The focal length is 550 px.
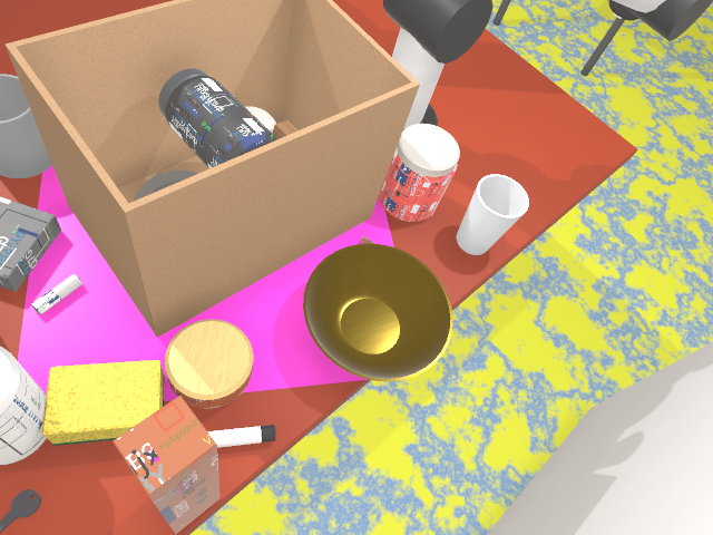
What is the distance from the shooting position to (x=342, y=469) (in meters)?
1.139

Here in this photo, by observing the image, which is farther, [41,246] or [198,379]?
[41,246]

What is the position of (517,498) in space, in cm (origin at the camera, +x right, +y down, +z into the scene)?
(34.2, 49.1, 117.1)

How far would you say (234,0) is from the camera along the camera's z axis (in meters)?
0.564

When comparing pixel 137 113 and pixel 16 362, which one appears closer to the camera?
pixel 16 362

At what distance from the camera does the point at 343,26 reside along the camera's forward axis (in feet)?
1.875

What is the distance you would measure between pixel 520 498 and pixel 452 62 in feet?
2.864

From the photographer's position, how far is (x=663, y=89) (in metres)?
2.090

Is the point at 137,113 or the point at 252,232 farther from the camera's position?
the point at 137,113

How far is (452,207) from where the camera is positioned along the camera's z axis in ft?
2.480

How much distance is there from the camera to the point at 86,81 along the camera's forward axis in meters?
0.524

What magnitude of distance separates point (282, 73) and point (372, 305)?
31.5 cm

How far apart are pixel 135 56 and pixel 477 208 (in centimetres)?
40.1

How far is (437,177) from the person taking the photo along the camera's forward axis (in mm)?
655

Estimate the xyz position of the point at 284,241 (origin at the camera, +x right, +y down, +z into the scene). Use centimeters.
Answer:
(-7.9, -2.9, 60.3)

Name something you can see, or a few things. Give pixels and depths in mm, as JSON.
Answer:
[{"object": "cup", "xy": [487, 222], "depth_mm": 653}, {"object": "jar", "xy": [419, 172], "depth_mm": 646}, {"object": "battery", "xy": [57, 294], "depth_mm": 568}, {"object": "sponge", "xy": [100, 400], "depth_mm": 497}]

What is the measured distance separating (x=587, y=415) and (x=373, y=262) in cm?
90.1

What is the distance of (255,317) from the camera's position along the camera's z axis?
2.013 feet
